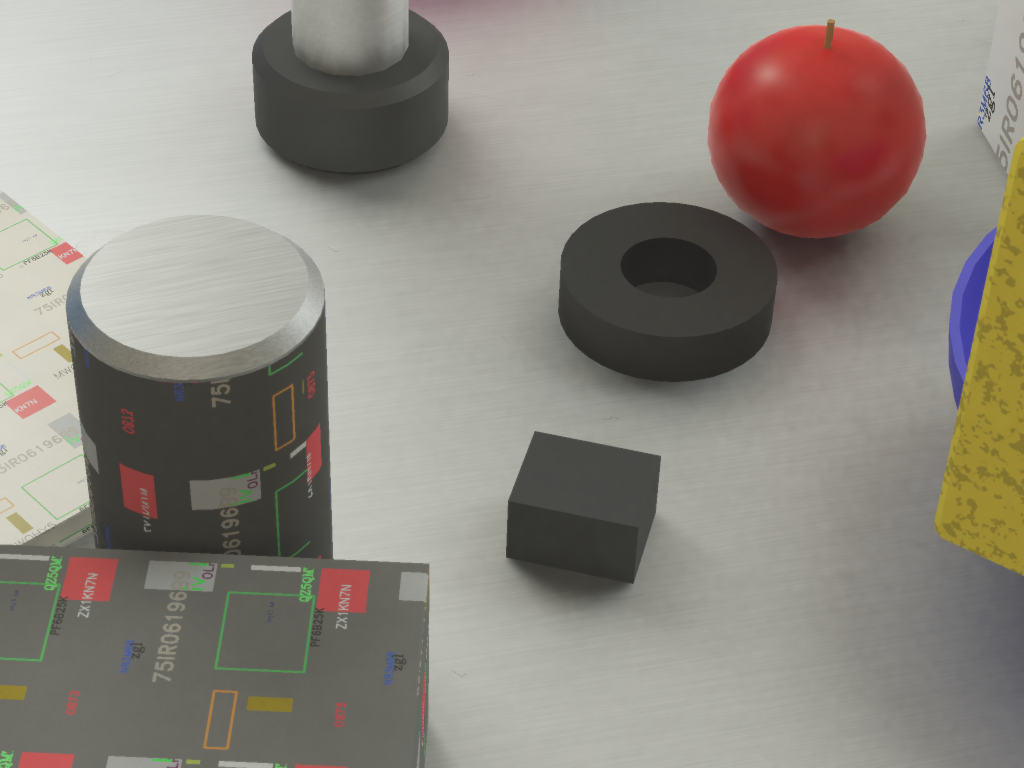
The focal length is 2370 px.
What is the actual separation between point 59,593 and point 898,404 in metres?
0.291

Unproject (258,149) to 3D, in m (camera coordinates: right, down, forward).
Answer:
(-0.092, -0.085, 0.857)

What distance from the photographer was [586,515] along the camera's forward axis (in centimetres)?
68.5

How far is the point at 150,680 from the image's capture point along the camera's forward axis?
582mm

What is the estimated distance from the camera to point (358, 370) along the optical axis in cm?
76.6

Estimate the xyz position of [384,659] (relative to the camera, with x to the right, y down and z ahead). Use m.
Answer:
(-0.032, 0.069, 0.589)

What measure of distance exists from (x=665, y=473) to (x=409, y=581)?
5.75 inches

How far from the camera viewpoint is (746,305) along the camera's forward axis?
76.7cm

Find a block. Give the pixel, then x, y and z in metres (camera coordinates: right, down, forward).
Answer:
[582, 507], at (0.021, 0.036, 0.688)

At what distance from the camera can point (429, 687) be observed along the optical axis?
0.665m

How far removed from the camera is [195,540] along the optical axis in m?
0.618

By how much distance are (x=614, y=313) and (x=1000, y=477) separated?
25.6 cm

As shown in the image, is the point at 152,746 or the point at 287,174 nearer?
the point at 152,746

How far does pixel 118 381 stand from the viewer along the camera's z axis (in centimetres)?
58.8

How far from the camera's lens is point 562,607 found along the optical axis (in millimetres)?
690

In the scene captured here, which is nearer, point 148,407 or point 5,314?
point 148,407

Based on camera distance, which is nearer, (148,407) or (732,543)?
(148,407)

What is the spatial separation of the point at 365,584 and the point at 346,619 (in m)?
0.013
